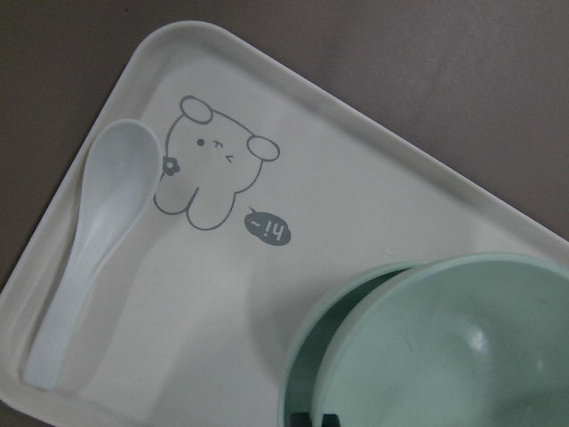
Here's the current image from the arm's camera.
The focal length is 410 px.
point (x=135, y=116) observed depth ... 0.219 m
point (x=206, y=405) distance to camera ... 0.236 m
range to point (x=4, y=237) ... 0.215 m
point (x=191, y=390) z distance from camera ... 0.234 m
